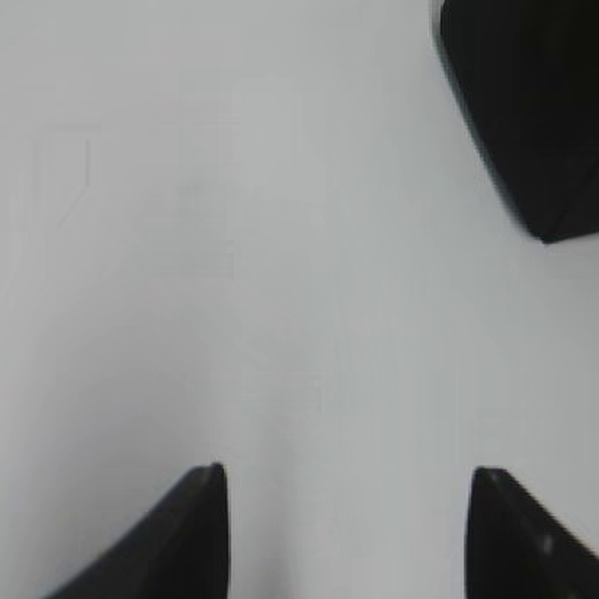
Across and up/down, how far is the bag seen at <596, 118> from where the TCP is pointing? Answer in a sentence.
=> Lining up the fingers on the bag seen at <596, 118> means moving them 10.1 cm right and 5.0 cm up.
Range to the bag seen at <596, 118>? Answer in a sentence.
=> The depth of the bag seen at <596, 118> is 29.1 cm.
